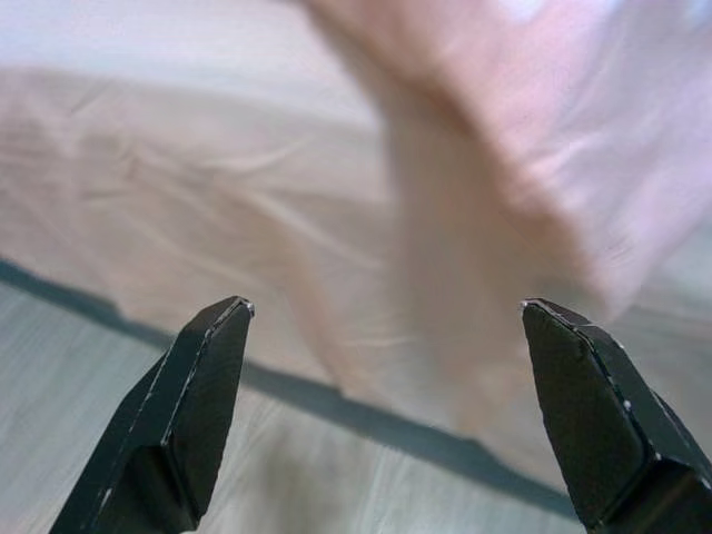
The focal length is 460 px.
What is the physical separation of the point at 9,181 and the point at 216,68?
31.1cm

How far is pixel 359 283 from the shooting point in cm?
28.0

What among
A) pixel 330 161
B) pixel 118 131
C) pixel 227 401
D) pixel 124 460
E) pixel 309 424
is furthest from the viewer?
pixel 309 424

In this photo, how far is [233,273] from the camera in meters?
0.345

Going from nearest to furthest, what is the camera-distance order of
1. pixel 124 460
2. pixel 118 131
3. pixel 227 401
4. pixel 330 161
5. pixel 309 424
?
1. pixel 124 460
2. pixel 227 401
3. pixel 330 161
4. pixel 118 131
5. pixel 309 424

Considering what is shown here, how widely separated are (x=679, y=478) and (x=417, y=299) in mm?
200

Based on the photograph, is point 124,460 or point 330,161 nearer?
point 124,460

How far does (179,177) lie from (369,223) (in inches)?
5.35

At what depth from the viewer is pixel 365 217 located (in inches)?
9.39

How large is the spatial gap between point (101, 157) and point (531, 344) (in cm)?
32.1

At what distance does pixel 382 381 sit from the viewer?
358 mm

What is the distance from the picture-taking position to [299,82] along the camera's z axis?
212mm

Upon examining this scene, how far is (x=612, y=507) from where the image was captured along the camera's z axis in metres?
0.073

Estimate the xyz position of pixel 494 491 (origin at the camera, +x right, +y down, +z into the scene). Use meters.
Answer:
(0.154, 0.256, 0.514)

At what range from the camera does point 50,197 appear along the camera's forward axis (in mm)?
397

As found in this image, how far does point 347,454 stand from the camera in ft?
1.793

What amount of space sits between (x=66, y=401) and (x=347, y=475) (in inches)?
15.41

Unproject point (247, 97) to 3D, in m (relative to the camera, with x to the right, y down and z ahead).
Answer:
(-0.057, -0.086, 0.228)

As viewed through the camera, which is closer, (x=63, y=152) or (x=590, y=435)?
(x=590, y=435)

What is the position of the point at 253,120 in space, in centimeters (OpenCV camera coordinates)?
(-5.5, -7.5, 23.3)

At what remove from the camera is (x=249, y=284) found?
13.55 inches

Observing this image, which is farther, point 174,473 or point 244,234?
point 244,234

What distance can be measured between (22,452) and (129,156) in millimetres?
486
